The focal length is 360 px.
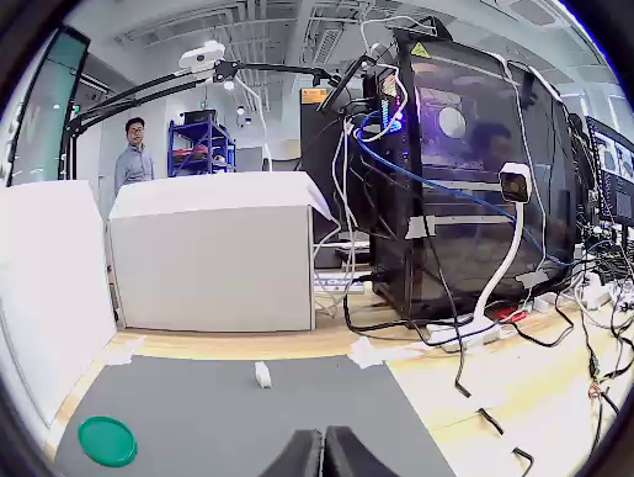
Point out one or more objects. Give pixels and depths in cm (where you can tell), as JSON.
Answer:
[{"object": "terminal", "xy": [262, 372], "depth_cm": 37.1}, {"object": "person", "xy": [133, 162]}, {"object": "lid", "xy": [107, 440], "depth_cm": 19.9}]

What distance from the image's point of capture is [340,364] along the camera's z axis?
16.62 inches

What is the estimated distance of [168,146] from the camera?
4.326 metres

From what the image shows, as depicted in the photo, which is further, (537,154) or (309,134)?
(309,134)

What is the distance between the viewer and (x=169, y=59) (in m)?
3.885

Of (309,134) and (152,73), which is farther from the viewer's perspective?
(152,73)

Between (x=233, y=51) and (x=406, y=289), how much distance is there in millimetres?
5126

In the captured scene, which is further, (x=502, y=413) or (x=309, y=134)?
(x=309, y=134)

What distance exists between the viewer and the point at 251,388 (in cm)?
36.2

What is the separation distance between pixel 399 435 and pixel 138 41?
4.876 meters

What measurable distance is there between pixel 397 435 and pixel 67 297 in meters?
0.433

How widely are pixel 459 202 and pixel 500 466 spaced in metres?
0.412

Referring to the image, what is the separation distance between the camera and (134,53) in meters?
3.242

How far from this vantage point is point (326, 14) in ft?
10.881

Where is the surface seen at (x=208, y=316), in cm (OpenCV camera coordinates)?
(-17.1, 12.2, 51.9)

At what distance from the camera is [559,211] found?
1.769ft

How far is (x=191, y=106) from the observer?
468.6 centimetres

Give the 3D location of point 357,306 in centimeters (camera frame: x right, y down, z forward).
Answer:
(7.4, 12.4, 63.4)
